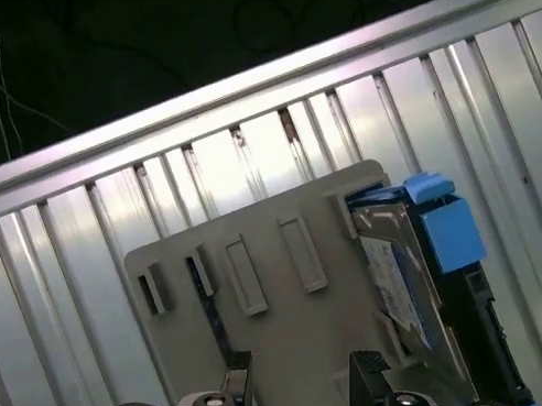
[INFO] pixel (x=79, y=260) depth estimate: 13.2 inches
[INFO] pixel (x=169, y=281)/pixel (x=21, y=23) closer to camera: pixel (x=169, y=281)
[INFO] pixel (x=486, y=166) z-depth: 13.3 inches
